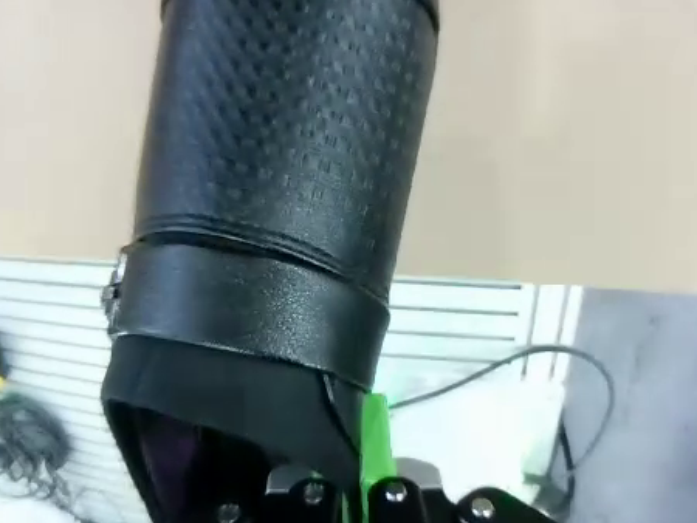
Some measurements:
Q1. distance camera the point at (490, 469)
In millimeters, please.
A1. 512 mm.

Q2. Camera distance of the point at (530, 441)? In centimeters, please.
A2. 58.3 cm.

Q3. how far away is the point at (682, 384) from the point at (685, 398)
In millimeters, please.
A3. 60 mm.

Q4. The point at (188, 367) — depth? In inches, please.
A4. 4.2 in.

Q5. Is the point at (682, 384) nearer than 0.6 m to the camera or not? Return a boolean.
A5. False

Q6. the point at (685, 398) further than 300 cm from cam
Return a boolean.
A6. False

